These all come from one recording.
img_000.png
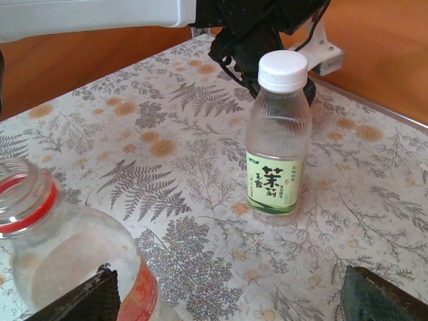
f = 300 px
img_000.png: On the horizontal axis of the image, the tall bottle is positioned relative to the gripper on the right.
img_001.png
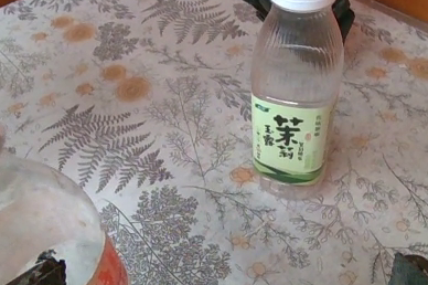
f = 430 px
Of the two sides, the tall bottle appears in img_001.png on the right.
